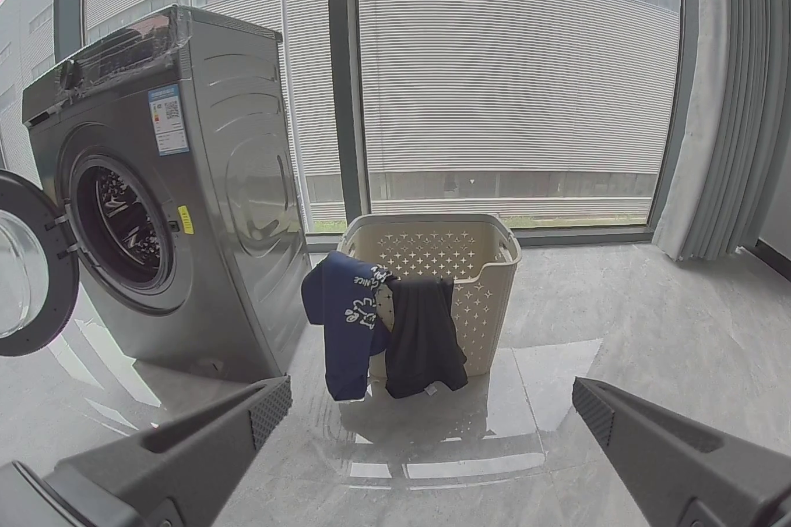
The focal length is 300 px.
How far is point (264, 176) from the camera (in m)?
0.648
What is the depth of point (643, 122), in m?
1.176
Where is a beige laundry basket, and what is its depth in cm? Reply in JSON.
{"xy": [475, 249], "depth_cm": 81.8}
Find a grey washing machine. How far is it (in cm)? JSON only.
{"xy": [157, 131], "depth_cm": 38.7}
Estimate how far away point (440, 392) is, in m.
0.685
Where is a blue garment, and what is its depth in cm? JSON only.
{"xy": [339, 290], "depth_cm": 55.2}
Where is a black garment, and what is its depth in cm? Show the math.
Position in the image: (425, 352)
Edges: (390, 338), (455, 335)
Size in pixels = sqrt((455 - 390)^2 + (338 - 335)^2) = 65 px
True size: about 13.1 cm
Depth = focal length * true size / size in pixels = 300 * 13.1 / 65 = 60.5 cm
